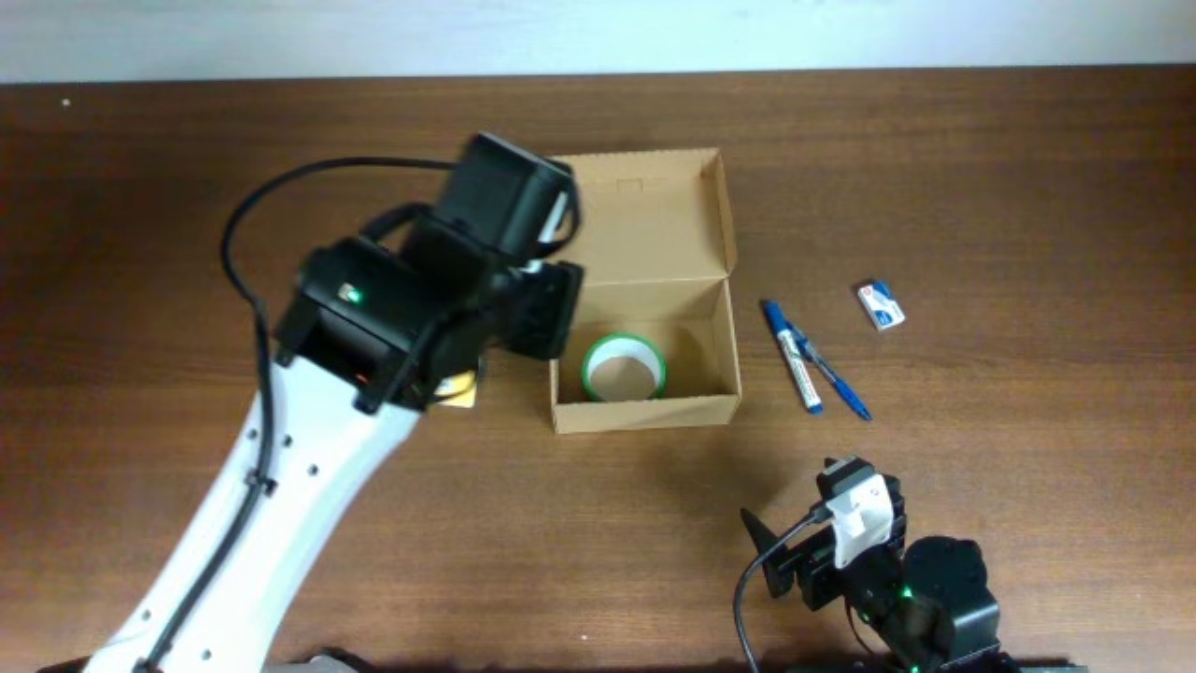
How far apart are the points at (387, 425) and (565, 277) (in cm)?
19.7
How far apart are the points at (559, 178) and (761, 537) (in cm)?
40.6
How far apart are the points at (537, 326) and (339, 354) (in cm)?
19.7
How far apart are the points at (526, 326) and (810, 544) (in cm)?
31.9
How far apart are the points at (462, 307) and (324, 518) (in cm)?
12.0
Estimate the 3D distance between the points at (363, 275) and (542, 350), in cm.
19.2
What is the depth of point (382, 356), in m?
0.389
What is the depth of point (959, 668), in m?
0.615
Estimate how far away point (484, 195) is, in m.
0.441
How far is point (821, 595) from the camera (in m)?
0.725
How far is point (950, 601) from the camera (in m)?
0.585
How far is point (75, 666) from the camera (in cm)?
40.0
